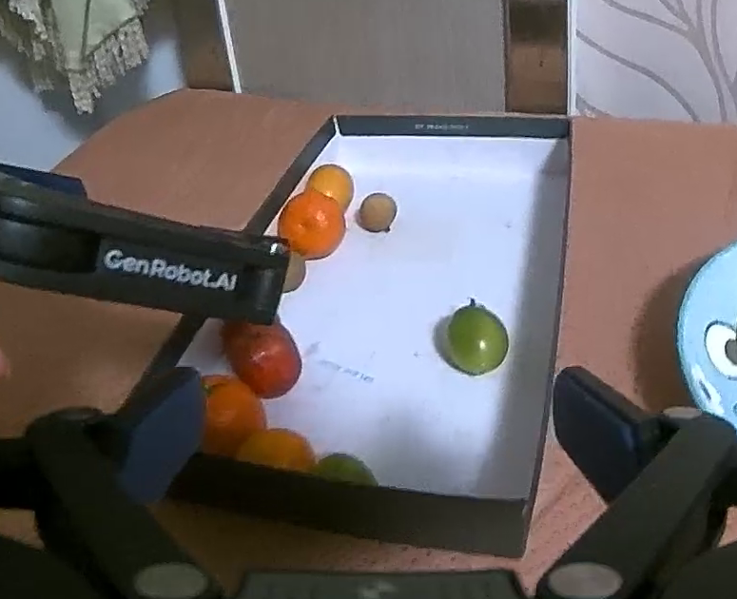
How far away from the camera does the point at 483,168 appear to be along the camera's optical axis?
47.9cm

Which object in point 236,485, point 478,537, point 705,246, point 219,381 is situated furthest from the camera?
point 705,246

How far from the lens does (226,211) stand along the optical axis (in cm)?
48.4

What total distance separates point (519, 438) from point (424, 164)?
0.25 meters

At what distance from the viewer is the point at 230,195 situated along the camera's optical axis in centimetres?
50.4

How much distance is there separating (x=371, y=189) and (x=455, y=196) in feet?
0.20

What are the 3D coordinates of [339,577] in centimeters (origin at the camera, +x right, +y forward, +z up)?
(-0.3, 6.1, -2.5)

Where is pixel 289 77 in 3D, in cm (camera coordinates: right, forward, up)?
(-7.9, 67.3, 21.9)

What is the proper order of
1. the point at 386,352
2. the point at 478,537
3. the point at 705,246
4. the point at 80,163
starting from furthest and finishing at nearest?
1. the point at 80,163
2. the point at 705,246
3. the point at 386,352
4. the point at 478,537

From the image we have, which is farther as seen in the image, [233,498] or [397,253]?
[397,253]

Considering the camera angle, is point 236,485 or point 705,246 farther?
point 705,246

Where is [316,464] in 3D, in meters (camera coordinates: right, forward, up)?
(-0.021, 0.286, -0.068)

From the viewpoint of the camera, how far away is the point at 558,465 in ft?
0.95

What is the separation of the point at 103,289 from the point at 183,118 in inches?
19.92

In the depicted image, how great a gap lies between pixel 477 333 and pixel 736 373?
129mm

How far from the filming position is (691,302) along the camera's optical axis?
0.31m

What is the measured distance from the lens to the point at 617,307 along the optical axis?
0.36m

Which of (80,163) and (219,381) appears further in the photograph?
(80,163)

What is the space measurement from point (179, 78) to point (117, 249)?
0.67 m

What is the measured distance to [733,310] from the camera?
33.0 centimetres

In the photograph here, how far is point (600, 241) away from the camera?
0.41 metres

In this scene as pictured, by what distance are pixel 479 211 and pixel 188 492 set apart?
256 mm

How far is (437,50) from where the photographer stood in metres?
0.61
